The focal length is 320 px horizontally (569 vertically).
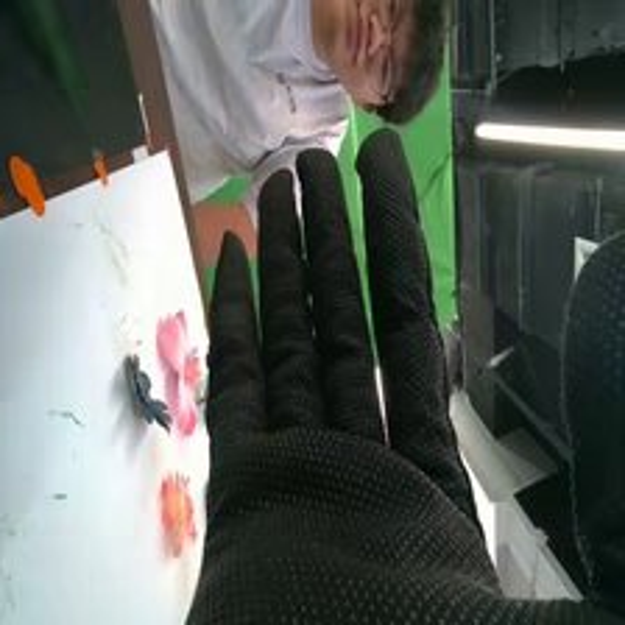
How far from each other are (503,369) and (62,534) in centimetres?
334.8

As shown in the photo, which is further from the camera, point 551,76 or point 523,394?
point 523,394

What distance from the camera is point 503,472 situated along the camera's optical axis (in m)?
3.012

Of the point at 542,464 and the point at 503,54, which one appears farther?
the point at 542,464

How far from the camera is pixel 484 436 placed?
335.4 centimetres

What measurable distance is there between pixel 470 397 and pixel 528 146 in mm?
1963

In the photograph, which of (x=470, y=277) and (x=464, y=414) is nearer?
(x=470, y=277)

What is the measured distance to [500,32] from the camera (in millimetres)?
2194

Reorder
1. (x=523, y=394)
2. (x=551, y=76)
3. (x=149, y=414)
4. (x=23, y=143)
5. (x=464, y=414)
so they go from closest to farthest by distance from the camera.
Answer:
(x=23, y=143) → (x=149, y=414) → (x=551, y=76) → (x=523, y=394) → (x=464, y=414)

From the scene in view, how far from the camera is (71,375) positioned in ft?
0.625

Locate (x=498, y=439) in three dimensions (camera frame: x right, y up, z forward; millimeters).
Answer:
(1908, -761, 3271)

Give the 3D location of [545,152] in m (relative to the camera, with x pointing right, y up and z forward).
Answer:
(1.474, 0.569, 2.001)

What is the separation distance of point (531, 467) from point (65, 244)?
358.4cm

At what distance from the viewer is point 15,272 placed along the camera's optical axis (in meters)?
0.164

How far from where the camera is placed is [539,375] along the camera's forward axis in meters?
2.546

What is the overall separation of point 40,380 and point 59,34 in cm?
15.6

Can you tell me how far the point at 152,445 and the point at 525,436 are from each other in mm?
3721

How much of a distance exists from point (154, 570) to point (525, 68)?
264.3 cm

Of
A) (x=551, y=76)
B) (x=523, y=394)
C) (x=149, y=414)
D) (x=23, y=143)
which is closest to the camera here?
(x=23, y=143)

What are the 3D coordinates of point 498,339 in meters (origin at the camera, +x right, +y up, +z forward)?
(1.674, -0.150, 2.873)

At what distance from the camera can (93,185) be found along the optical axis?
0.243 metres

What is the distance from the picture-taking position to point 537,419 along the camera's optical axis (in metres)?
2.561

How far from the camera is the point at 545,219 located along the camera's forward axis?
2.001 metres
